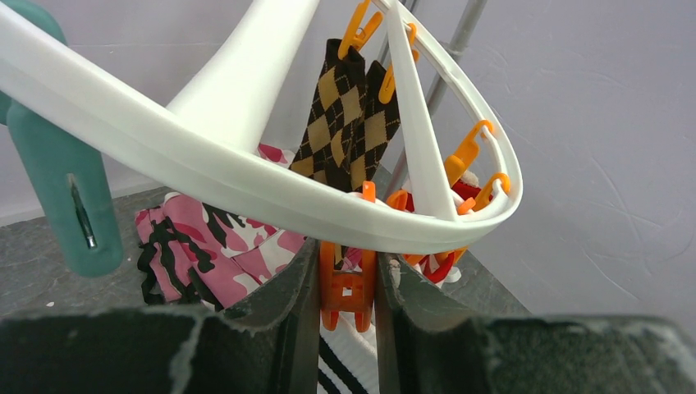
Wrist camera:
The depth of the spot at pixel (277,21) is 5.6 in.
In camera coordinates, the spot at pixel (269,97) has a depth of 4.4 in.
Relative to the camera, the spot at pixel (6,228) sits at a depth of 19.2 in.
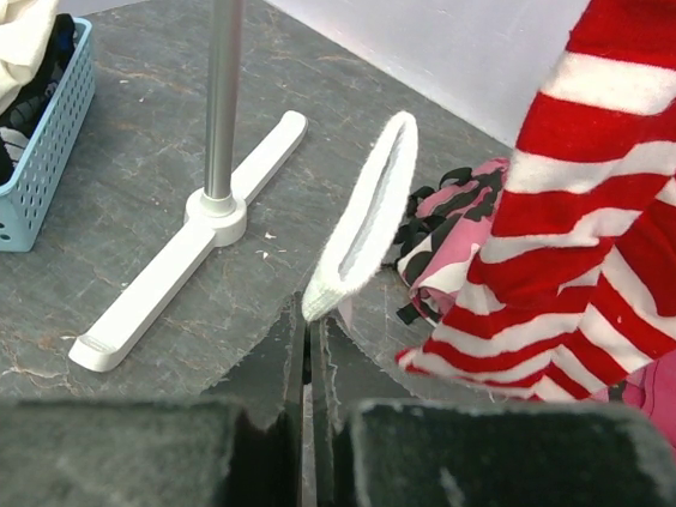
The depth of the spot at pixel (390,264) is 19.8 in.
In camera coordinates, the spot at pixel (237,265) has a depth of 18.7 in.
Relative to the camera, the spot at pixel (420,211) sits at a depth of 21.3 in.
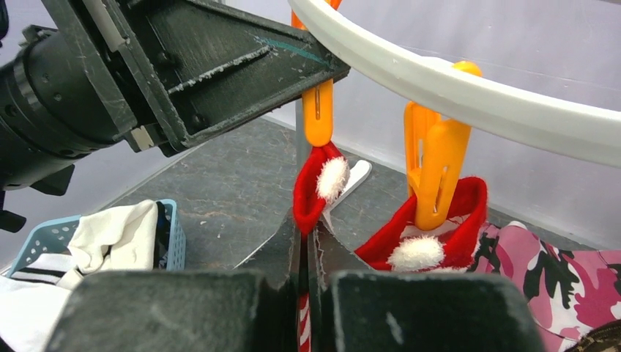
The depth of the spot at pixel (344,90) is 25.7 in.
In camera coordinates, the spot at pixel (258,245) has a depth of 20.9 in.
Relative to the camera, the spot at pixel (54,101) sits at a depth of 5.6 in.
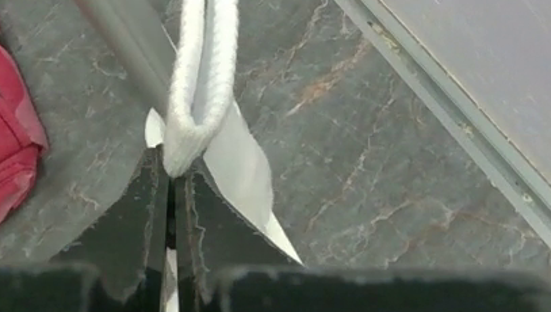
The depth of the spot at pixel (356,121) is 14.0 in.
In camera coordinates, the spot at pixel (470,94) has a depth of 15.0 in.
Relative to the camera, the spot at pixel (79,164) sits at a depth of 13.8 in.
